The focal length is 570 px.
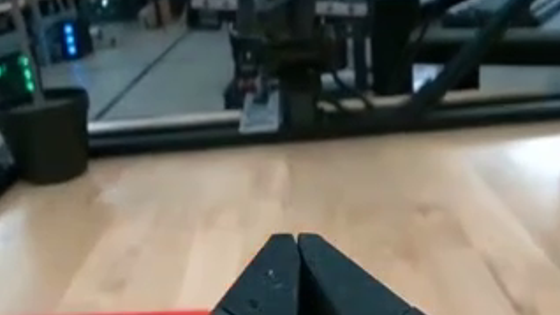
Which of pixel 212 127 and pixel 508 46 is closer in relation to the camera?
pixel 212 127

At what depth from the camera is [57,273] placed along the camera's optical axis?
47.0 cm

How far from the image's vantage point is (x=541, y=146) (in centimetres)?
64.4

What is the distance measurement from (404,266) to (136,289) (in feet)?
0.68

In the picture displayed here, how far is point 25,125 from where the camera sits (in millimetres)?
632

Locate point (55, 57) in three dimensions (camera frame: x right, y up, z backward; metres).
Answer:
(-2.217, 0.989, -5.493)

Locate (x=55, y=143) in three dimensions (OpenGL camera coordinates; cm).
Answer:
(-26.3, 1.6, -65.1)

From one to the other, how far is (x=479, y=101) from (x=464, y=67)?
8.1 centimetres

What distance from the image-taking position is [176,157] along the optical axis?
0.72 m

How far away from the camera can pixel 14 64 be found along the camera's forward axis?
14.710 ft

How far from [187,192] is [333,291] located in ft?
1.78

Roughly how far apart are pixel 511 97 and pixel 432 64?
0.26 metres

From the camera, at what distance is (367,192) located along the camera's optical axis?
0.57 meters

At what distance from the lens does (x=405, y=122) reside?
2.394ft

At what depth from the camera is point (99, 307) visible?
0.42m

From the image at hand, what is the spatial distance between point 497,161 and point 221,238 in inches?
12.31

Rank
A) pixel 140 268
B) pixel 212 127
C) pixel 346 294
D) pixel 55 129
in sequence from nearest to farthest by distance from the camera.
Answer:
pixel 346 294 < pixel 140 268 < pixel 55 129 < pixel 212 127

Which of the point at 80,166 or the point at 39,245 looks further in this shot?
the point at 80,166

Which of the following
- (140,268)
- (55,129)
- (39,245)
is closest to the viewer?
(140,268)

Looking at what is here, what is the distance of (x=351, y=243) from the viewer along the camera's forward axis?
0.48m

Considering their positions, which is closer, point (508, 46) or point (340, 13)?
point (340, 13)

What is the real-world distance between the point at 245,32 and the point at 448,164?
0.851ft

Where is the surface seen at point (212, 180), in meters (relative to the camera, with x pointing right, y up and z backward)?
(-0.077, -0.026, -0.638)
